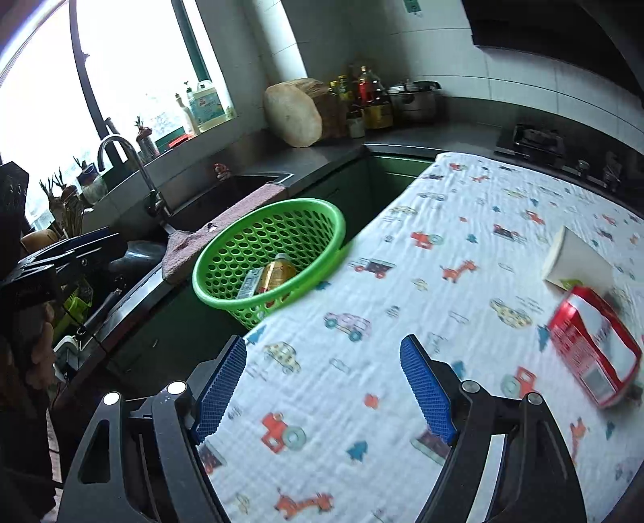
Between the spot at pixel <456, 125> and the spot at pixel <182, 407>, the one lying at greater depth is the spot at pixel <456, 125>.
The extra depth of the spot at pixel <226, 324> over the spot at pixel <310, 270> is 0.30 m.
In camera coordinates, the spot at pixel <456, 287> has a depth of 0.24 m.
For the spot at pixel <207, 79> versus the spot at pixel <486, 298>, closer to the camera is the spot at pixel <486, 298>.
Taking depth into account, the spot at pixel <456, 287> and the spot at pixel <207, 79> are 1.24 m apart.
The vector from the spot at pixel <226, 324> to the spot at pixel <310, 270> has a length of 0.41 m.
